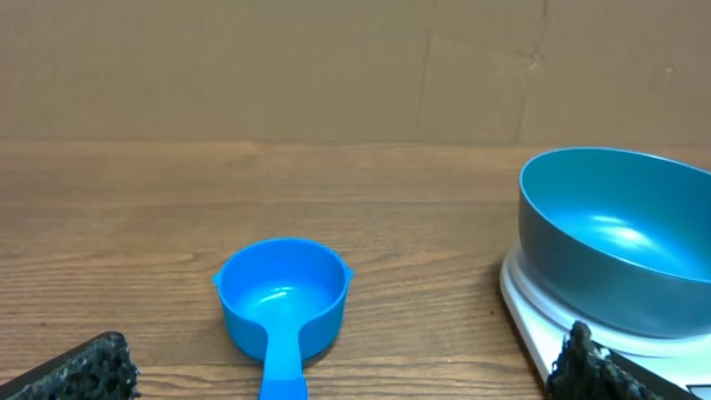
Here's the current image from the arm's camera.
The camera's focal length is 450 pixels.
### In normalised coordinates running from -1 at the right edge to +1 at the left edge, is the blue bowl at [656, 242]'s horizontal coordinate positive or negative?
negative

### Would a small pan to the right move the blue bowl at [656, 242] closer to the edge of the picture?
no

